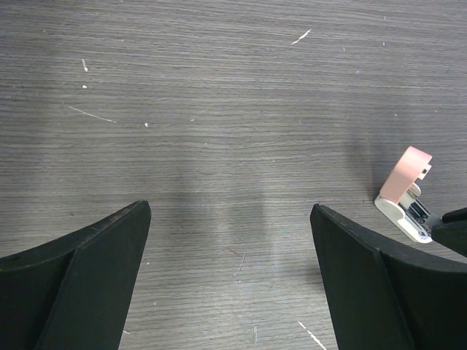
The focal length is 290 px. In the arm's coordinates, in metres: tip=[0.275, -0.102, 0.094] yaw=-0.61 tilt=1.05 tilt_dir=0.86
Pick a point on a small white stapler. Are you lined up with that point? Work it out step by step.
Small white stapler: at (398, 202)
Spot straight below the gripper: (213, 212)
Gap right in the picture ≈ 0.144 m
Gap up in the picture ≈ 0.009 m
Picture right, in the arm's axes = (cos(yaw), sin(yaw)) = (cos(-0.61), sin(-0.61)) = (0.820, -0.573)
Picture up, in the arm's axes = (-sin(yaw), cos(yaw)) = (0.573, 0.820)
Move = gap right × picture right + gap up × picture up = 0.144 × (0.820, -0.573) + 0.009 × (0.573, 0.820) = (0.123, -0.075) m
New position = tip + move = (0.275, -0.102) + (0.123, -0.075) = (0.398, -0.177) m
Distance to move = √(0.123² + (-0.075)²) = 0.144 m
Lined up (within 0.02 m)? 0.144 ≥ 0.02, so no
